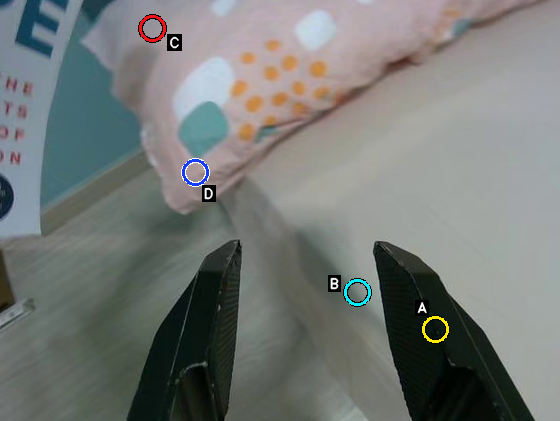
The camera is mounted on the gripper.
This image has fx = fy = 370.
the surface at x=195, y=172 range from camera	35 cm
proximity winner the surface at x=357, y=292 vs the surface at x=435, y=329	the surface at x=435, y=329
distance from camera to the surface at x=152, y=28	37 cm
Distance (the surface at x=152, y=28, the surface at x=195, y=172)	16 cm
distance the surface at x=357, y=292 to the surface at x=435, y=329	21 cm
